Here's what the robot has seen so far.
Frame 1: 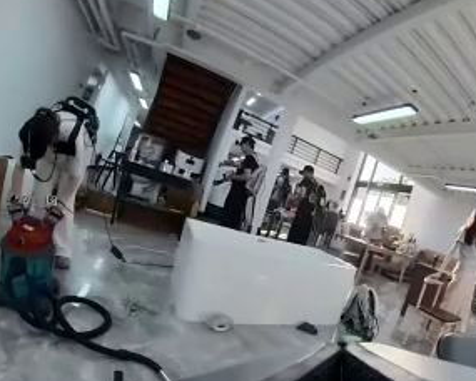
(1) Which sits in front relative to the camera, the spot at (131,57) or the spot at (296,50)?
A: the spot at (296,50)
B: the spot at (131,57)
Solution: A: the spot at (296,50)
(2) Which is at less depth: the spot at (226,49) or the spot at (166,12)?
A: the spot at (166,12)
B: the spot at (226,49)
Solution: A: the spot at (166,12)
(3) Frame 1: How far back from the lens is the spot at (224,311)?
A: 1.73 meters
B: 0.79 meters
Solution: A: 1.73 meters
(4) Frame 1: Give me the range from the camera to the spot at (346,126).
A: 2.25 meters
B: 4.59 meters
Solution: B: 4.59 meters
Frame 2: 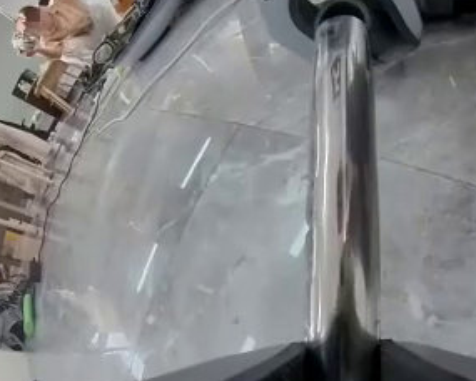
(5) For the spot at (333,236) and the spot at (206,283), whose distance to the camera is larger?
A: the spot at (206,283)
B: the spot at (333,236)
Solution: A: the spot at (206,283)
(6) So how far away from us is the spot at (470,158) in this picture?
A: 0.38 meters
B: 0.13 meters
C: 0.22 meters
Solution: B: 0.13 meters
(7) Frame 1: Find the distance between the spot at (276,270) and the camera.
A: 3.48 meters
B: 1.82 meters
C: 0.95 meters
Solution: B: 1.82 meters
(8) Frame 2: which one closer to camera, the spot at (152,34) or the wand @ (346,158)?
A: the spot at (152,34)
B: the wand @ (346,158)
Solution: B: the wand @ (346,158)
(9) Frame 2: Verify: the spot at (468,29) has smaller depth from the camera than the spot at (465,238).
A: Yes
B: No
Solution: B: No
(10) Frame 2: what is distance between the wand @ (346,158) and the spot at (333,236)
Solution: 0.04 meters.
